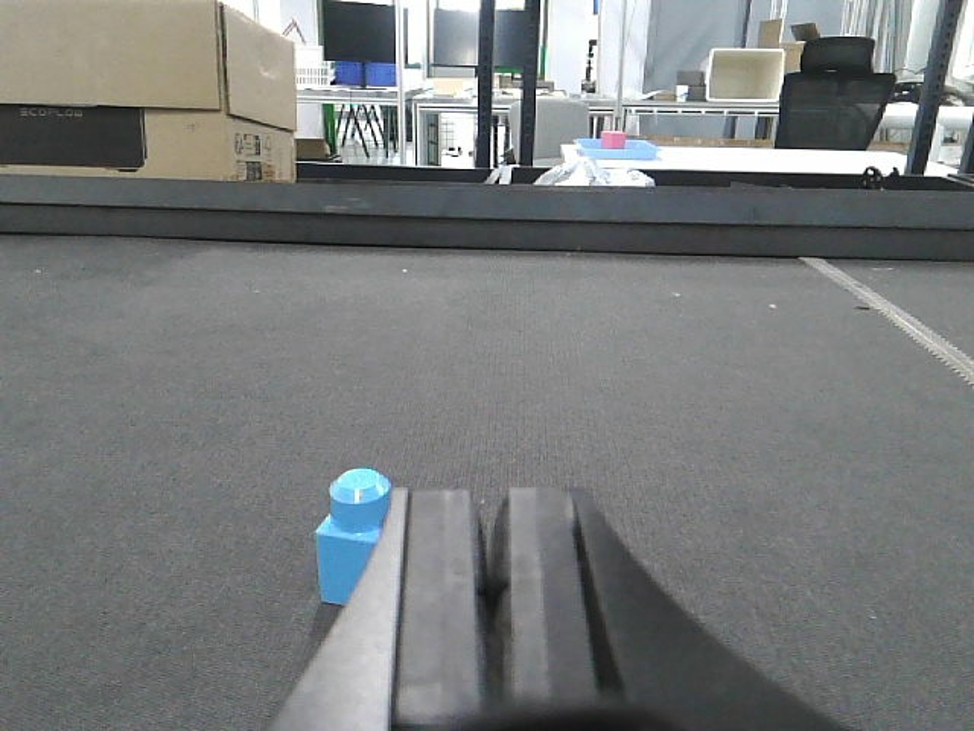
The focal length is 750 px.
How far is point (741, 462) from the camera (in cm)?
46.1
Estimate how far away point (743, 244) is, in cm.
91.5
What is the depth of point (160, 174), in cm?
95.6
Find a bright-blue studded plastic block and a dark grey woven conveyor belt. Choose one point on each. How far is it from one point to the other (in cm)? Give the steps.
Bright-blue studded plastic block: at (352, 535), depth ≈ 32.5 cm
Dark grey woven conveyor belt: at (687, 383), depth ≈ 57.0 cm
Offset in the image plane ≈ 21.5 cm
Depth offset = 57.0 − 32.5 = 24.5 cm
Distance = √(offset in the image plane² + depth offset²) = √(21.5² + 24.5²) = 32.6 cm
